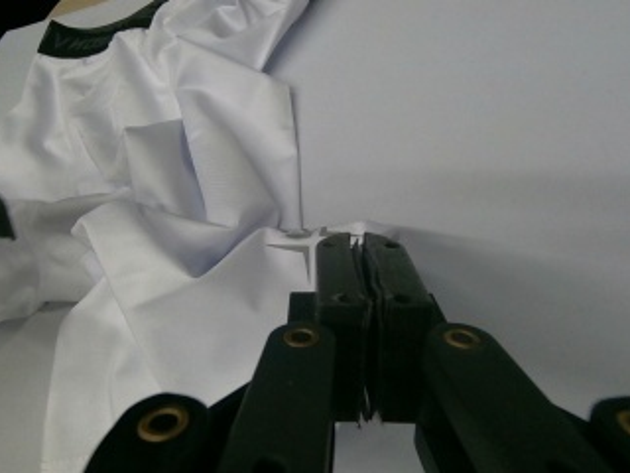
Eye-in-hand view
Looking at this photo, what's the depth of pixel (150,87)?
The camera is 307 millimetres from pixel (150,87).
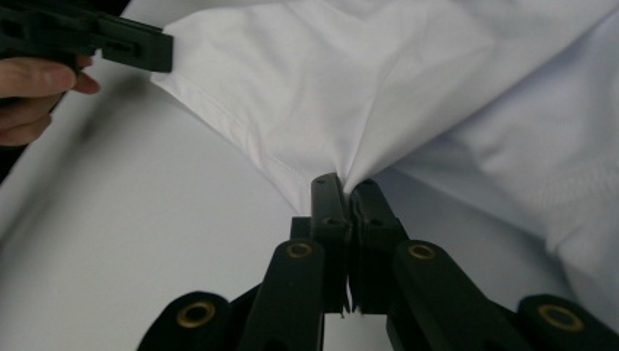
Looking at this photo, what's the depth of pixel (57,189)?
The camera is 262 millimetres from pixel (57,189).
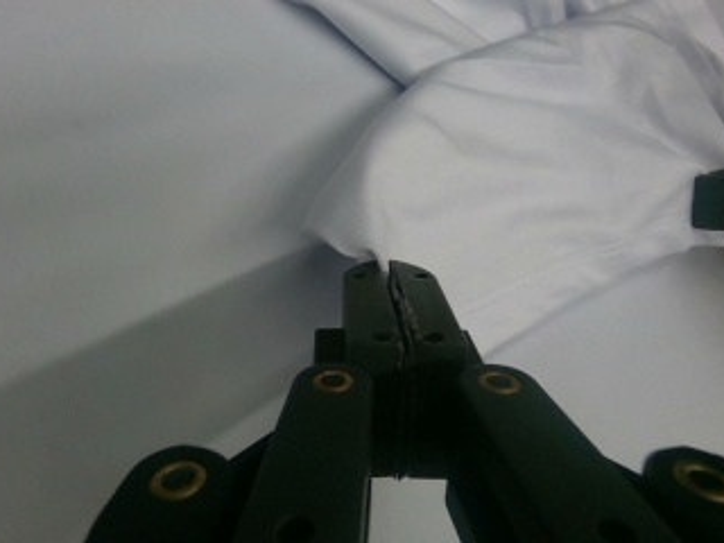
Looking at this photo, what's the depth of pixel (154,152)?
The camera is 117 millimetres from pixel (154,152).
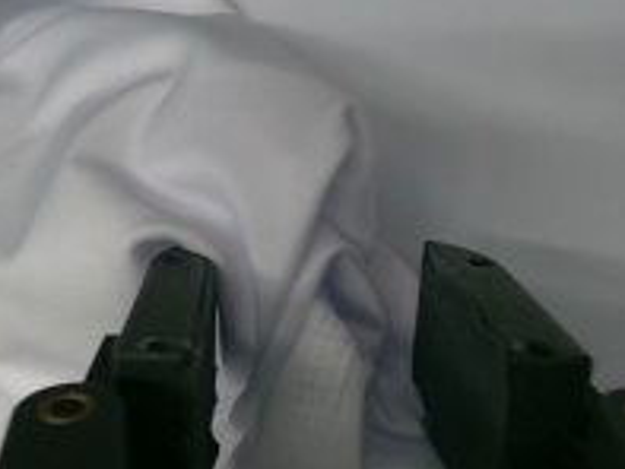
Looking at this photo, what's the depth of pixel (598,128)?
The camera is 133 millimetres from pixel (598,128).
